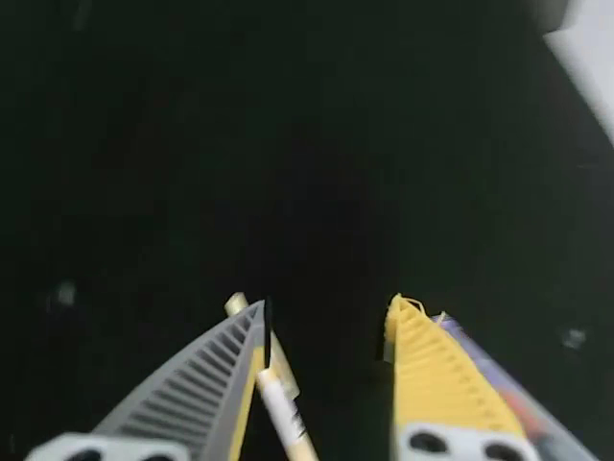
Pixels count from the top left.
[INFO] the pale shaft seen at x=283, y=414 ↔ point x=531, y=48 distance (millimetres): 293
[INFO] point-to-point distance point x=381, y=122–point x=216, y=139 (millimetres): 96
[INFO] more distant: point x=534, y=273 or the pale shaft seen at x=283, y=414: point x=534, y=273
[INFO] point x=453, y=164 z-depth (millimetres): 271
